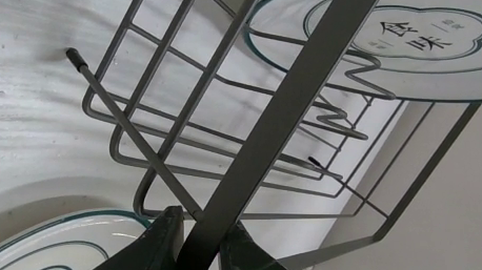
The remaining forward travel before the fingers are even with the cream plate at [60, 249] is 36 mm.
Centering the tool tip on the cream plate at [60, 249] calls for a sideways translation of 86 mm left.
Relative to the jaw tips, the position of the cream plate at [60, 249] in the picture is lower.
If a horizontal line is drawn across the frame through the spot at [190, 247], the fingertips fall above it.
